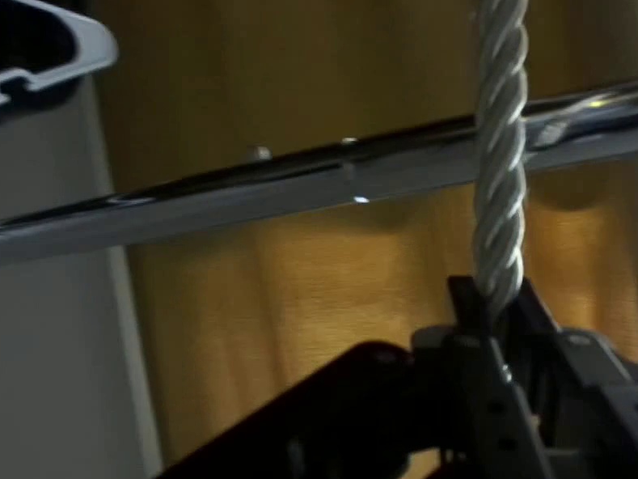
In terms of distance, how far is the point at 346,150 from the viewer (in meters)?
0.23

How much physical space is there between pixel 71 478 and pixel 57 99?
1068 millimetres

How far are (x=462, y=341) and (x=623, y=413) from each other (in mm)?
38

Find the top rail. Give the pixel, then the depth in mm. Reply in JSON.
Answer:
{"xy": [222, 194], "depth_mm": 254}

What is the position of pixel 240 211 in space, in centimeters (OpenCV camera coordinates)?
(-3.3, -1.2, 25.5)

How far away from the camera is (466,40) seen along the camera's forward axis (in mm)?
776

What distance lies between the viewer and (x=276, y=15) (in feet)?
3.11

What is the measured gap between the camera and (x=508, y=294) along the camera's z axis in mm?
151

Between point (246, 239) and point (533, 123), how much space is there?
2.658 feet

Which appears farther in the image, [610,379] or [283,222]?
[283,222]

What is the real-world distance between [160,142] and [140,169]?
0.06 metres

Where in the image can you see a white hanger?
(93, 45)

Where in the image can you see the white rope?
[500, 120]

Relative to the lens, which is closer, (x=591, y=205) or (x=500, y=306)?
(x=500, y=306)

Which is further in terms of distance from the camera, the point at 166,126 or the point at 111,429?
the point at 111,429

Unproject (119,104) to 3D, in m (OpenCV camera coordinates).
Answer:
(-0.345, -0.234, 1.082)

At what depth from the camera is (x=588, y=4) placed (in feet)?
2.34

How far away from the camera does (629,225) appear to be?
694 mm

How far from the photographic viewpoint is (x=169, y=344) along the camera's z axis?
1071 mm

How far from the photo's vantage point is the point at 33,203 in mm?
1387
